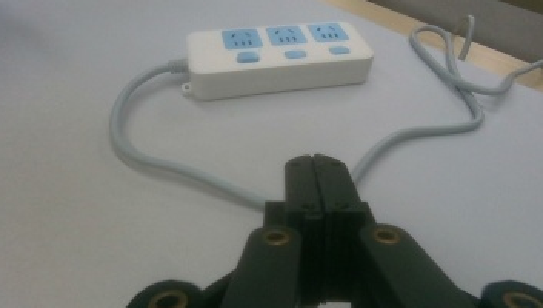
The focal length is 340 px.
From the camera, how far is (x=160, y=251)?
0.661ft

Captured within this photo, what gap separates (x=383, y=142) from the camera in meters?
0.259

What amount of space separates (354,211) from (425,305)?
3.1 centimetres

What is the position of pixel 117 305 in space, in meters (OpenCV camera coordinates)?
(-0.083, 0.082, 0.180)

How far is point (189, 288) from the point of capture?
60 mm

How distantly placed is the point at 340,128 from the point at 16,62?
0.312 m

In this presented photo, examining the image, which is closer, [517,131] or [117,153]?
[117,153]

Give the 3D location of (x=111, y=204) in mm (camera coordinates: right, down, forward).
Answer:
(-105, 33, 223)

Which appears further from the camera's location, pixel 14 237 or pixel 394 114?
pixel 394 114

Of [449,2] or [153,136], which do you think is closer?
[153,136]

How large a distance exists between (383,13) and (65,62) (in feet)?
1.304

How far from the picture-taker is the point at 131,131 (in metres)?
0.269

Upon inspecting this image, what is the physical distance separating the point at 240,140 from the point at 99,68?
16.7cm

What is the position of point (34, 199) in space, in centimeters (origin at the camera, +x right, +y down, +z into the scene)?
(-15.6, 3.0, 22.4)

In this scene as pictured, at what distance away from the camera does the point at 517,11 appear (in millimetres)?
1868

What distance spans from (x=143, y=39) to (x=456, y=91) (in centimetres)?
32.4

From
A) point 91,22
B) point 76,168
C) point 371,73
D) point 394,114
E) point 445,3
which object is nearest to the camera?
point 76,168

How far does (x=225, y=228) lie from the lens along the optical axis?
0.213 metres

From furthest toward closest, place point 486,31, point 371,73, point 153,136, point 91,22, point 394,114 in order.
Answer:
point 486,31 > point 91,22 > point 371,73 > point 394,114 > point 153,136

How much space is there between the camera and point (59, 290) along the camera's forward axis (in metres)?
0.185

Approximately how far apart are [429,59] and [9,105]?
15.45 inches

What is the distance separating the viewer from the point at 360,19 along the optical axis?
411 millimetres

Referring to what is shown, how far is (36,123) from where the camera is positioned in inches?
10.70
